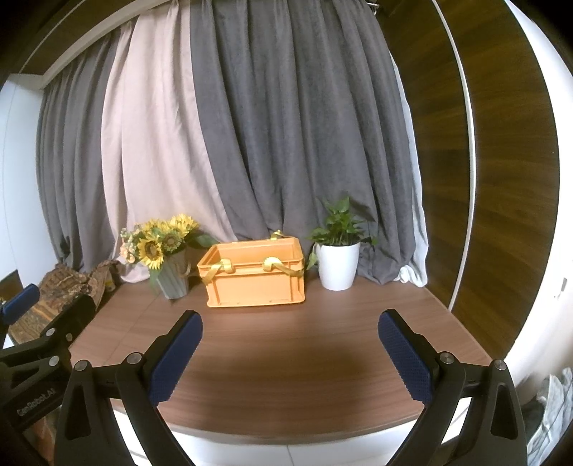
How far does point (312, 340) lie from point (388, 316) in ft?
1.416

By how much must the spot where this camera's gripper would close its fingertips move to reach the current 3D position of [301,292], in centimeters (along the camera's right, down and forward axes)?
(3.0, 9.5, 50.5)

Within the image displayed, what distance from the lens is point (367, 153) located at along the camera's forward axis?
60.1 centimetres

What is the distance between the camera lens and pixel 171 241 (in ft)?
1.884

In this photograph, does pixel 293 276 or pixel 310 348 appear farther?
pixel 293 276

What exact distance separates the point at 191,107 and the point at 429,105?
797 mm

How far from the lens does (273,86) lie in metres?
0.595

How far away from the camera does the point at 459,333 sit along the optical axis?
409 millimetres

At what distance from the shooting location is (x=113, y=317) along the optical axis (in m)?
0.546

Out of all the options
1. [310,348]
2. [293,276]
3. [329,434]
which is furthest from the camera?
[293,276]

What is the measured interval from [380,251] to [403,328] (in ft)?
2.209

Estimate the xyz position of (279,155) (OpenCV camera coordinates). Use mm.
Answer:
(-37, -307, 698)

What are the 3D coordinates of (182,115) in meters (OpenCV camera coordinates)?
(-0.376, -0.459, 0.604)

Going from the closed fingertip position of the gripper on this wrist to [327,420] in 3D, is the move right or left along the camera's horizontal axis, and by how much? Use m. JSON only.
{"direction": "right", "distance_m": 0.062}

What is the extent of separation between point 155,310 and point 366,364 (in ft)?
2.087

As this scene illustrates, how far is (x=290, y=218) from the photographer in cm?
72.8

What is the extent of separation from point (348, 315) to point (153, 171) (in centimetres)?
79.3

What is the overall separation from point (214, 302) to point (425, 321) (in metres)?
0.599

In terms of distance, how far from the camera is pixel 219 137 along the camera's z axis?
0.642m

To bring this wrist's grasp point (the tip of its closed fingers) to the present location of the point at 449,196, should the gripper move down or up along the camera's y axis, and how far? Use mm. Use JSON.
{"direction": "up", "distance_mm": 174}

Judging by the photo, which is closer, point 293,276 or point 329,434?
point 329,434

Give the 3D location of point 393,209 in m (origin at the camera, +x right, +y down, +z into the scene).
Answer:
(0.304, -0.111, 0.594)

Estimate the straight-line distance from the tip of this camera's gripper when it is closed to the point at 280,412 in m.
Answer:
0.309

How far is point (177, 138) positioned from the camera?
0.610 m

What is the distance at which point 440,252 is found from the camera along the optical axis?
21.61 inches

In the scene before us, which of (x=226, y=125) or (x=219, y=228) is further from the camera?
(x=219, y=228)

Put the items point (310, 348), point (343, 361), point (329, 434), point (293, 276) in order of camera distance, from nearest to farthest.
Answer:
1. point (329, 434)
2. point (343, 361)
3. point (310, 348)
4. point (293, 276)
